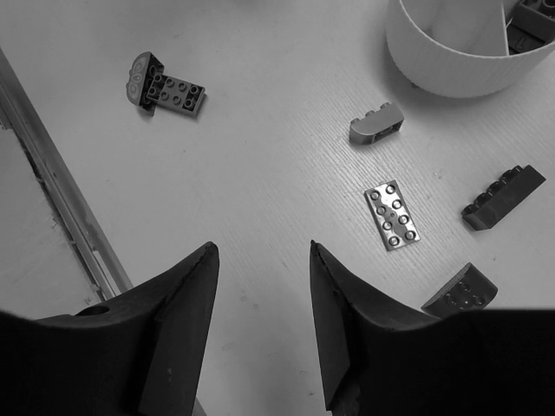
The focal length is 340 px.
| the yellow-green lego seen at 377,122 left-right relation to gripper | right |
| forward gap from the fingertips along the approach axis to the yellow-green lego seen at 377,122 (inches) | 7.4 |
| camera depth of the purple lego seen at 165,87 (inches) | 14.9 |
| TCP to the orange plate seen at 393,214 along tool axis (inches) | 5.0 |
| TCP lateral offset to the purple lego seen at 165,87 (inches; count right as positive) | -4.8 |
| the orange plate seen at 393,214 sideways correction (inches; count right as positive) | 4.6 |
